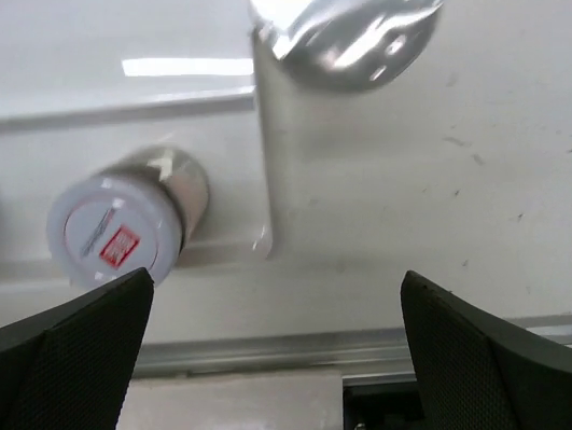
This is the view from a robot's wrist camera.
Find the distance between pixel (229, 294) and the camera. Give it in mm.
319 mm

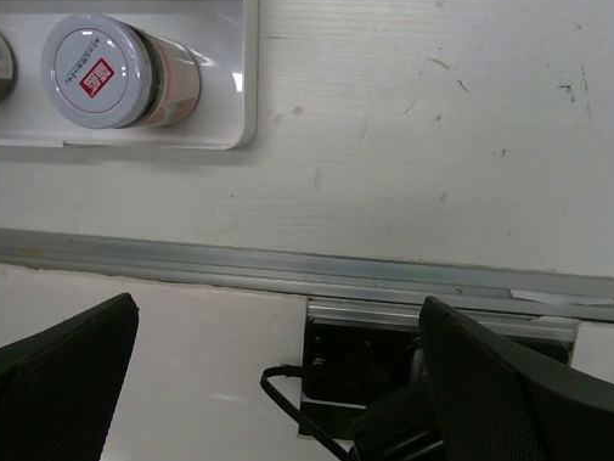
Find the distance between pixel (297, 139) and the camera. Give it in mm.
355 mm

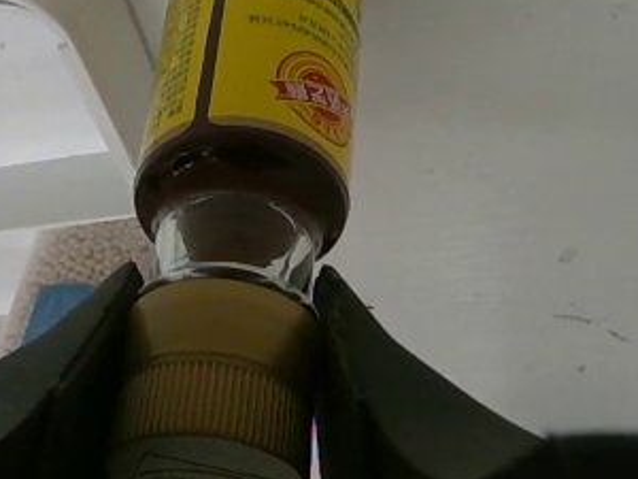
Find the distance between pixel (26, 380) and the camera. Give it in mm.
91 mm

